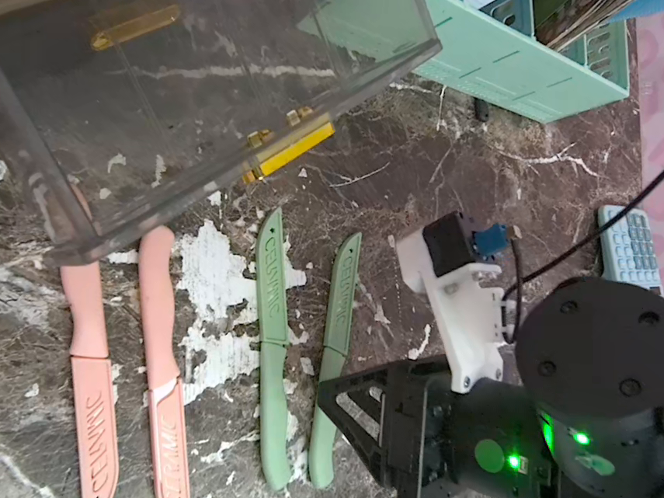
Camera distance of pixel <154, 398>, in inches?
11.5 inches
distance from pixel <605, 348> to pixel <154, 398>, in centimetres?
22.8 centimetres
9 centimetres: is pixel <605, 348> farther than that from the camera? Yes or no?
yes
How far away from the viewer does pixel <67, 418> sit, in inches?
10.6 inches
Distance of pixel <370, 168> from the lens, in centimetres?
41.3 centimetres
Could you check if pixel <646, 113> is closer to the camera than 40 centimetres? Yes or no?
no
